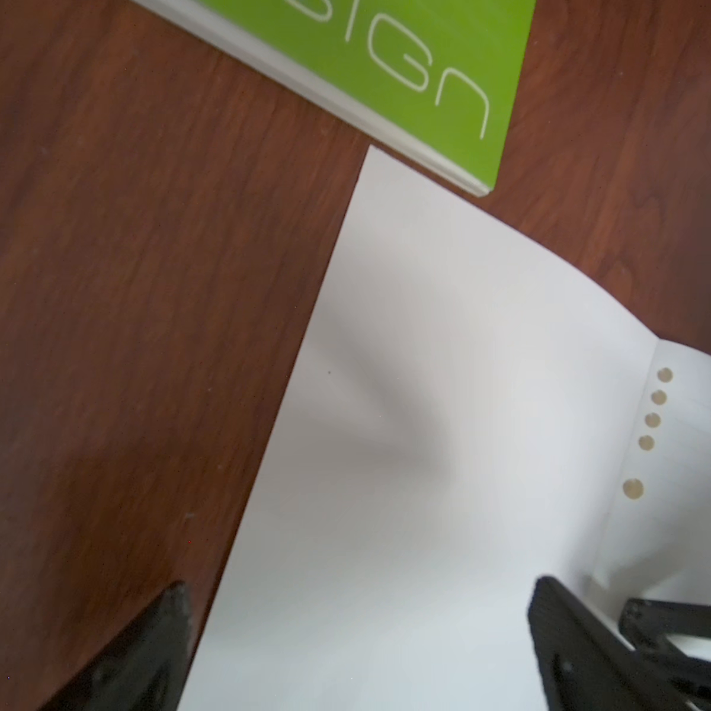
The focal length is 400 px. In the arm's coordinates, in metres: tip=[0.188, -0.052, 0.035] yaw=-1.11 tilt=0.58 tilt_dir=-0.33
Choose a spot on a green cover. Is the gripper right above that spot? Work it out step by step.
Green cover: pixel (392, 50)
Going straight down, the gripper lands at: (330, 534)
Error right in the picture ~ 0.017 m
Error up in the picture ~ 0.130 m
Picture right, in the arm's axes = (cos(yaw), sin(yaw)) = (cos(-1.11), sin(-1.11)) = (0.445, -0.896)
Picture up, in the arm's axes = (-sin(yaw), cos(yaw)) = (0.896, 0.445)
Move = error right * picture right + error up * picture up = 0.017 * (0.445, -0.896) + 0.130 * (0.896, 0.445) = (0.124, 0.043) m
Goal = tip + move = (0.188, -0.052) + (0.124, 0.043) = (0.312, -0.009) m
Length of the move = sqrt(0.124**2 + 0.043**2) = 0.131 m
Lined up (within 0.02 m)? 0.131 >= 0.02, so no
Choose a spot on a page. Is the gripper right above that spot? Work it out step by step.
Page: pixel (439, 475)
Going straight down, the gripper lands at: (330, 534)
Error right in the picture ~ 0.038 m
Error up in the picture ~ 0.011 m
Picture right, in the arm's axes = (cos(yaw), sin(yaw)) = (cos(-1.11), sin(-1.11)) = (0.445, -0.896)
Picture up, in the arm's axes = (-sin(yaw), cos(yaw)) = (0.896, 0.445)
Move = error right * picture right + error up * picture up = 0.038 * (0.445, -0.896) + 0.011 * (0.896, 0.445) = (0.027, -0.029) m
Goal = tip + move = (0.188, -0.052) + (0.027, -0.029) = (0.215, -0.081) m
Length of the move = sqrt(0.027**2 + (-0.029)**2) = 0.040 m
Lined up (within 0.02 m)? 0.040 >= 0.02, so no
